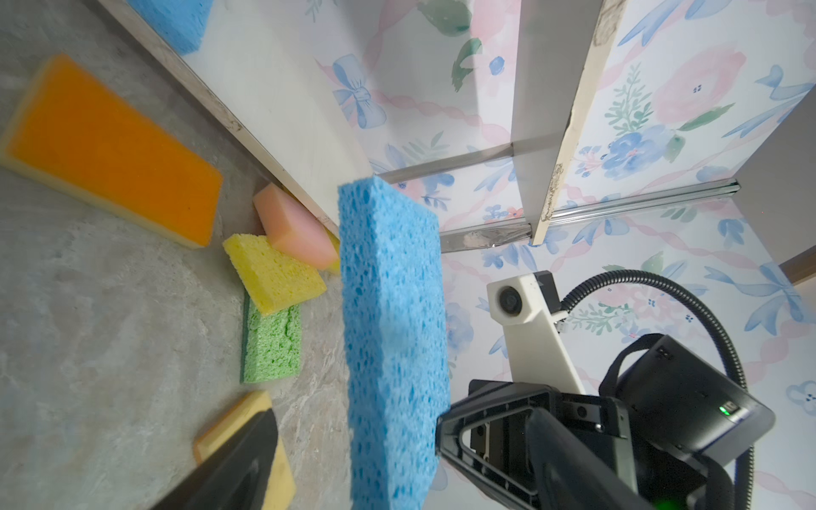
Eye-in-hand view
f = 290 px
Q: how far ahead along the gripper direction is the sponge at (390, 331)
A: 0.027 meters.
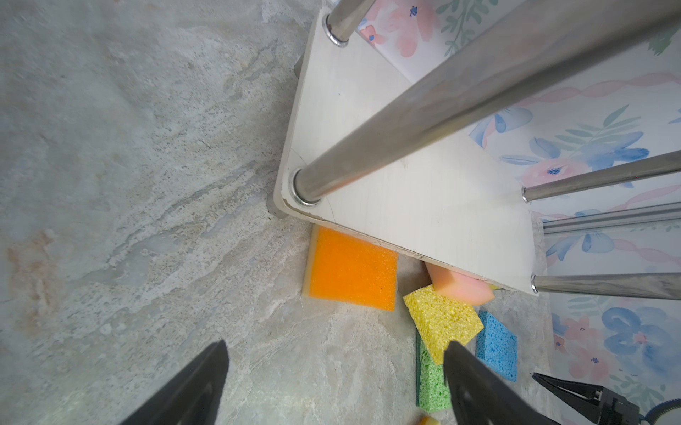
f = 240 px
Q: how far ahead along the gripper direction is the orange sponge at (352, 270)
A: 0.142 meters.
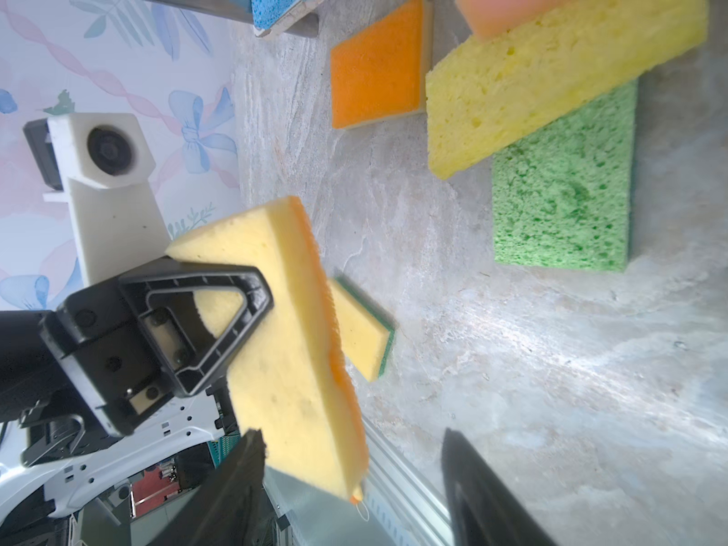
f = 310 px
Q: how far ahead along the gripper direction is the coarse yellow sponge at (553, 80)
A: 0.105 meters.
